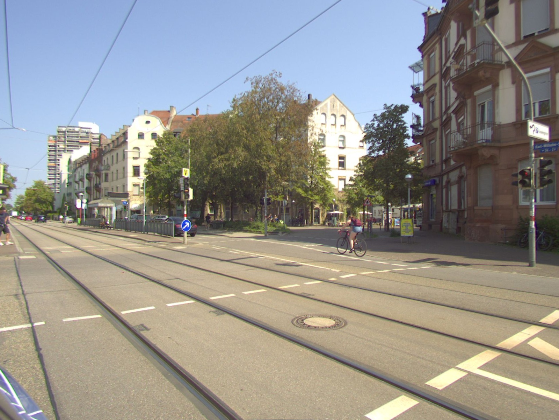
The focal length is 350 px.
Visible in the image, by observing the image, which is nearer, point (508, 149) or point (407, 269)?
point (407, 269)

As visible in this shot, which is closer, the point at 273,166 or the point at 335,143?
the point at 273,166

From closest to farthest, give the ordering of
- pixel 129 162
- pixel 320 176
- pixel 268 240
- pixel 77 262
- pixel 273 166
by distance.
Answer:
pixel 77 262, pixel 268 240, pixel 273 166, pixel 320 176, pixel 129 162

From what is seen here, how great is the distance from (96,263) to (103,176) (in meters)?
73.9

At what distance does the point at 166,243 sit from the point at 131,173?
52.6m

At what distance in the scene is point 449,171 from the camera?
24713 mm

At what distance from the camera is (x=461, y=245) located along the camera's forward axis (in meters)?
16.8

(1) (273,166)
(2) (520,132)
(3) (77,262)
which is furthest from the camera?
(1) (273,166)

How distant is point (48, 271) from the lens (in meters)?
9.44

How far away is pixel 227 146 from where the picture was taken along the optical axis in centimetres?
3144

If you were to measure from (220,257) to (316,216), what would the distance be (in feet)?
153

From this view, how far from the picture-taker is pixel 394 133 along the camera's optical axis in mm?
29389

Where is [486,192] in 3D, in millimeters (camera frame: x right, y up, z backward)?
(10408, 861, -17418)

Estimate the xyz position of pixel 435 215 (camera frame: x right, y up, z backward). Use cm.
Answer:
(1331, -46, -2962)

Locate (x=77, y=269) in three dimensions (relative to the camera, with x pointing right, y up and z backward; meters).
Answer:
(-5.65, -1.62, -9.84)

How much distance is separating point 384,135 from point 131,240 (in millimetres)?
22024

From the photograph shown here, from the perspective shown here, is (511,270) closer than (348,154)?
Yes

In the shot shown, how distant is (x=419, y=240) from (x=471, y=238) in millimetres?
2995

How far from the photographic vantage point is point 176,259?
1221 centimetres

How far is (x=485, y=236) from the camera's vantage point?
16999 millimetres

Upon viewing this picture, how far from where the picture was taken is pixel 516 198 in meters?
15.8

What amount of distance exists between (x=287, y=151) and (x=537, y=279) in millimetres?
23052

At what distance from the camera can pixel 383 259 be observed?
43.3 feet
